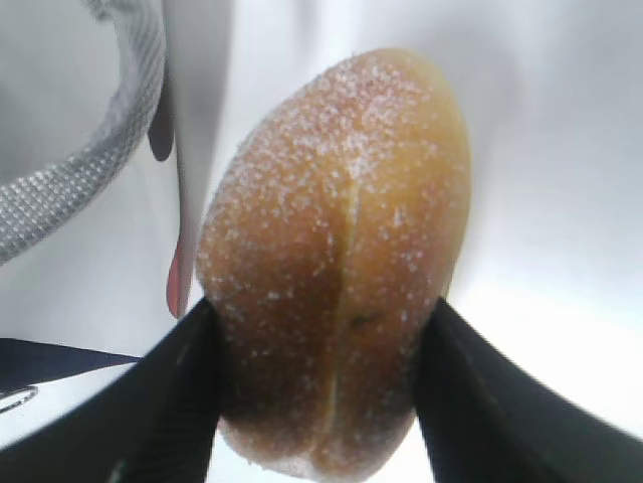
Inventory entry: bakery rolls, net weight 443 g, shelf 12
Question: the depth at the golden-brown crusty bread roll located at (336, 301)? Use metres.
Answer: 0.095 m.

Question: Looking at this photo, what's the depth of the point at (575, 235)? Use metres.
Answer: 0.171 m.

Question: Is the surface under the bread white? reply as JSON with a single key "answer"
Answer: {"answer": "yes"}

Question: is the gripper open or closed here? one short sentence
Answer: It's partly open, with its fingers on either side of the bread roll.

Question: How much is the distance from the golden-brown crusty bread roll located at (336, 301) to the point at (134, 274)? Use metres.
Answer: 0.152 m.

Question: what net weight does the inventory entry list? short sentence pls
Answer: The listed net weight is 443 g.

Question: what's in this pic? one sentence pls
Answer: A golden-brown, flour-dusted bread roll is seen up close between dark gripper fingers over a white surface, with a grey woven-looking edge and some dark and red slender items at the left.

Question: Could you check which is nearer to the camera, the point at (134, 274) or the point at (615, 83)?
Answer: The point at (615, 83).

